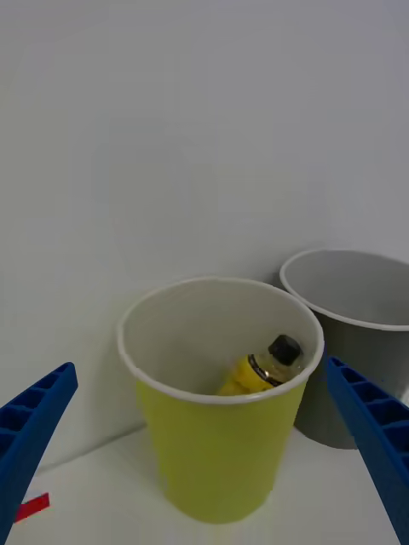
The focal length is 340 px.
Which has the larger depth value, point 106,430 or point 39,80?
point 106,430
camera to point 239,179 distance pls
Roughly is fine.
403 millimetres
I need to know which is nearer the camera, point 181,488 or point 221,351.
point 181,488
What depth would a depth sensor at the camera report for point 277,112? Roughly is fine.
401 millimetres
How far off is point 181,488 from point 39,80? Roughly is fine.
421 millimetres
